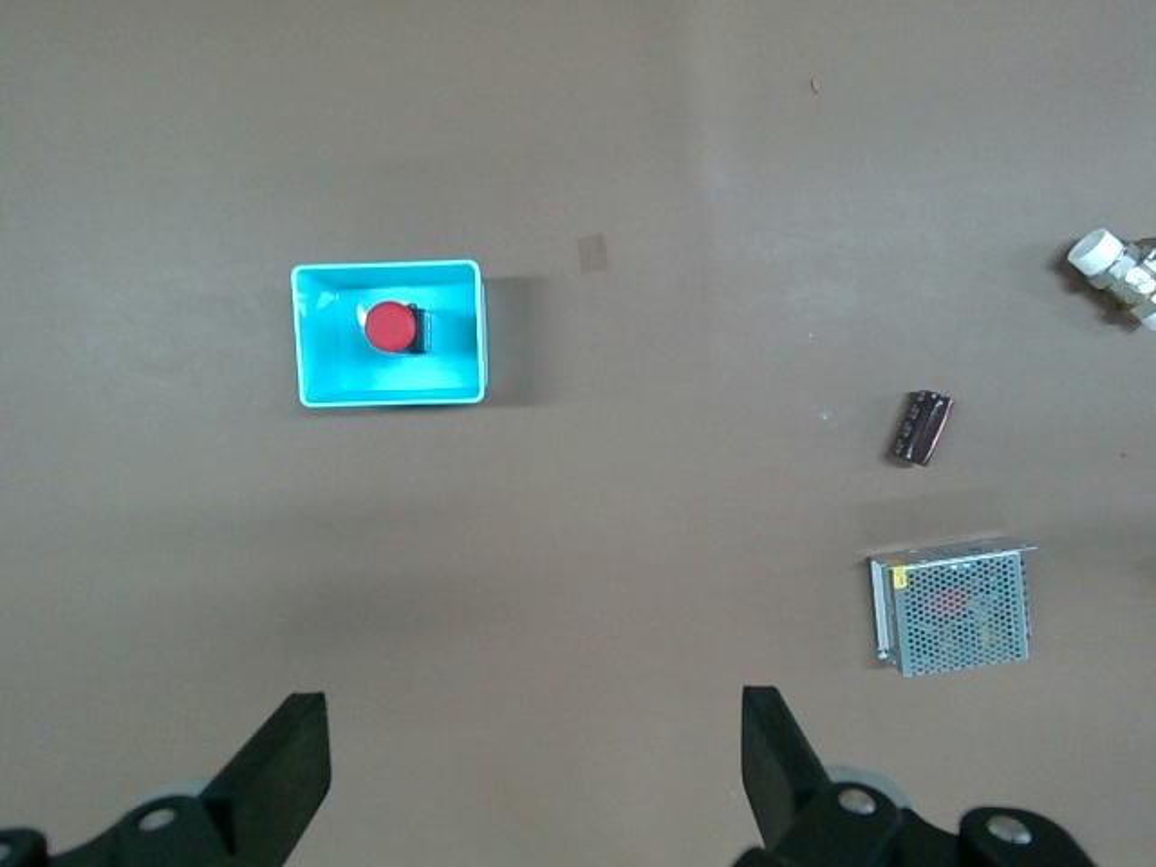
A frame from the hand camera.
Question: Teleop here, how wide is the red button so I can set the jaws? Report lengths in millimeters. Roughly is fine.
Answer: 37 mm

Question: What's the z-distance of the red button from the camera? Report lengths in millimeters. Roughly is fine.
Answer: 526 mm

